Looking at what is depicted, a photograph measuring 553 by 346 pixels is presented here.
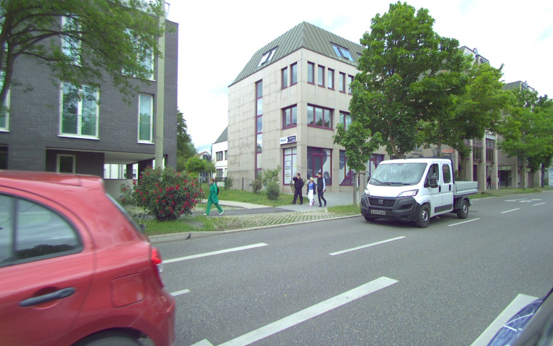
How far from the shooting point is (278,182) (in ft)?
71.2

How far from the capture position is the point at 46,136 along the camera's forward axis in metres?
14.0

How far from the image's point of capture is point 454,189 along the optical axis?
35.9ft

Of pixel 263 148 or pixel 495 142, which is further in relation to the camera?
pixel 495 142

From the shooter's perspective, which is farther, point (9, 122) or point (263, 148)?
point (263, 148)

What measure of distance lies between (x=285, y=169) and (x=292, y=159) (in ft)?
3.59

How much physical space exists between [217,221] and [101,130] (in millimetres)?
9697

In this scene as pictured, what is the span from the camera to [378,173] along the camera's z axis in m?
11.2

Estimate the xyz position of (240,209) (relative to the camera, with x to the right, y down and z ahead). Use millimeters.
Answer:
(-1709, 1670, 14649)

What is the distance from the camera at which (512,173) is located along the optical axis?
51240 mm

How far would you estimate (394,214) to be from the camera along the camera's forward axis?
9.57m

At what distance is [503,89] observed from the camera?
74.1 feet

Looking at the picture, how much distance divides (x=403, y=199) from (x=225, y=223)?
5.43 meters

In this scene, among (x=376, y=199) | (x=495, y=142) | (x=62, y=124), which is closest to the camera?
(x=376, y=199)

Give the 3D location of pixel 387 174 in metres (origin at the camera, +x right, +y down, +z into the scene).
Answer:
(4.23, 0.06, 11.83)

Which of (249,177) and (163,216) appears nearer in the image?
(163,216)

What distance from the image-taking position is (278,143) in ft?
85.5

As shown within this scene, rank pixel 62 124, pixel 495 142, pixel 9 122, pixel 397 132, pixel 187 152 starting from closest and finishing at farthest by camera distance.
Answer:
pixel 9 122 < pixel 62 124 < pixel 397 132 < pixel 495 142 < pixel 187 152

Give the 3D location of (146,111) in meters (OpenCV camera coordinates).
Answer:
(-7.34, -3.33, 17.15)

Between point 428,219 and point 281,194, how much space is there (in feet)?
41.6

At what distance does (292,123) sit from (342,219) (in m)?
15.5

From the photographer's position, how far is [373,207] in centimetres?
1015

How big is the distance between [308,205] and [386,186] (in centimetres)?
713
